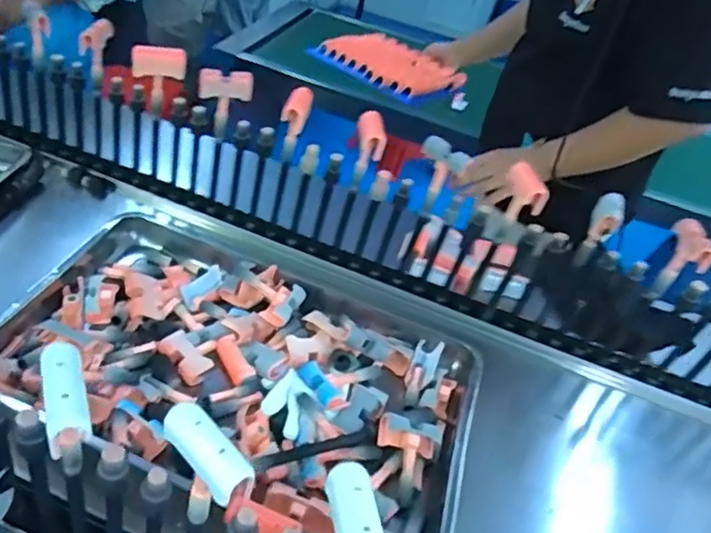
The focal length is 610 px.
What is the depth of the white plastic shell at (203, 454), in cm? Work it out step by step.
Opposite edges: (171, 407), (237, 488)
Actual span ≈ 7.3 cm
Span in pixels = √((237 − 171)² + (488 − 407)²) = 104 px
Depth = focal length × actual span / span in pixels = 610 × 7.3 / 104 = 42.8 cm
